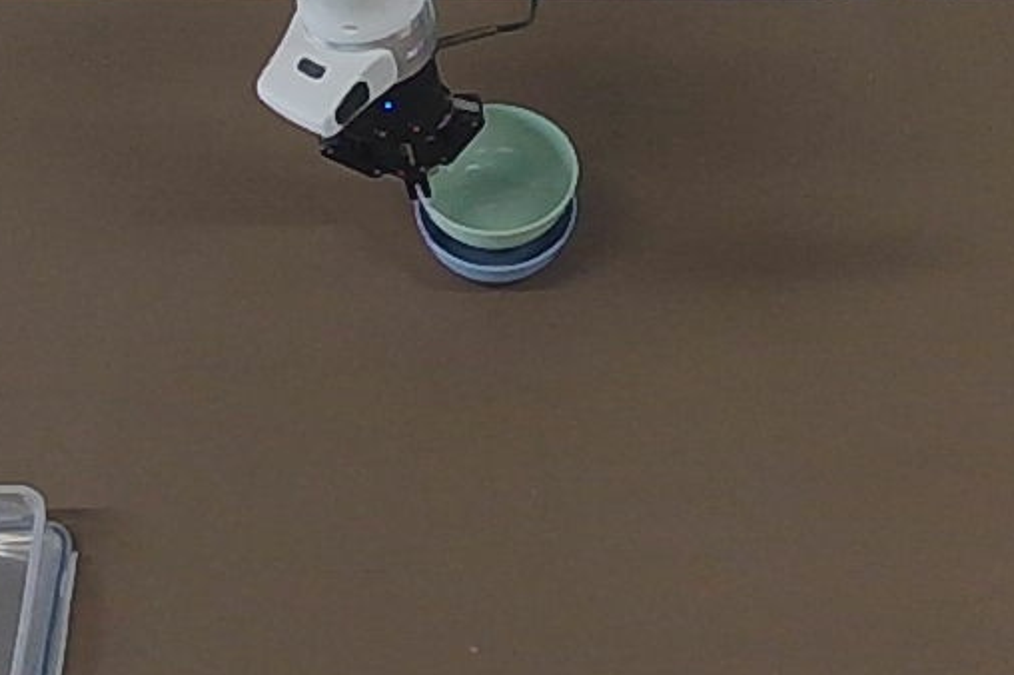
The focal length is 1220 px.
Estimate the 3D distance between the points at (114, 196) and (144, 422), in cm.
23.1
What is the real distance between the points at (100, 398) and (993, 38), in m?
0.90
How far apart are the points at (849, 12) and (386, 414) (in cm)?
63.5
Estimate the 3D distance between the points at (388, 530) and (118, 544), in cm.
19.9
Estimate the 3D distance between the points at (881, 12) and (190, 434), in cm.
78.6
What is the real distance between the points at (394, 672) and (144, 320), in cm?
36.1
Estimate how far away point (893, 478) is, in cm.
94.8
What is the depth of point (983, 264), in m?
1.06
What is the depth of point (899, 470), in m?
0.95
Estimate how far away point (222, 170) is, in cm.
111.0
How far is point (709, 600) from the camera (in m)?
0.89
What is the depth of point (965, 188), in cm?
111.2
